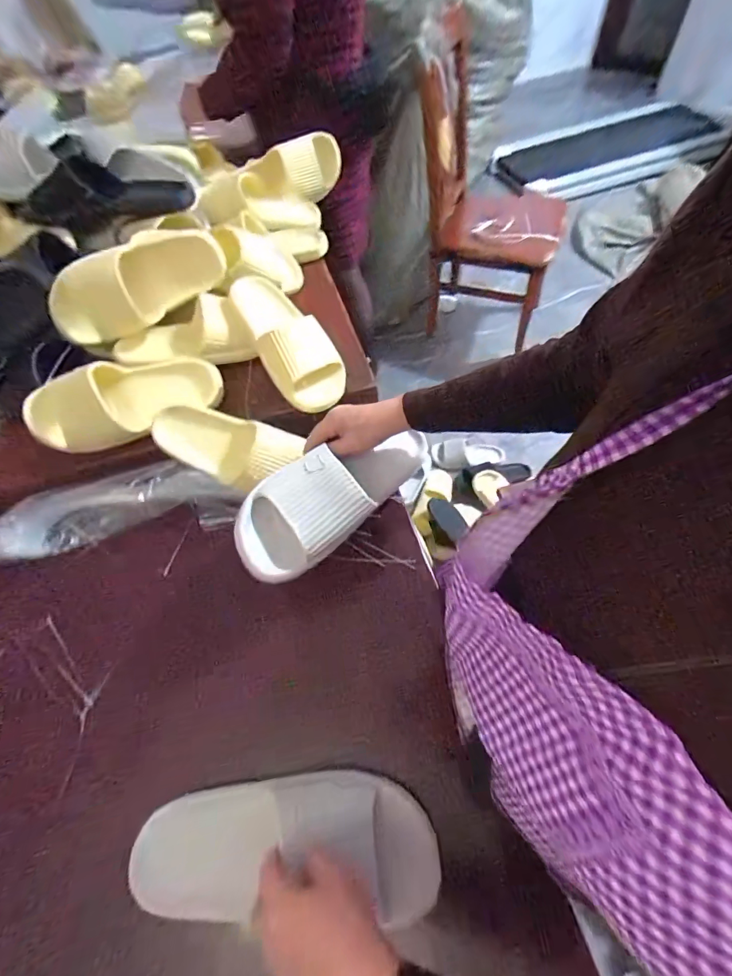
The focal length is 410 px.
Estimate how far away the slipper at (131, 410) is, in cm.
56.7
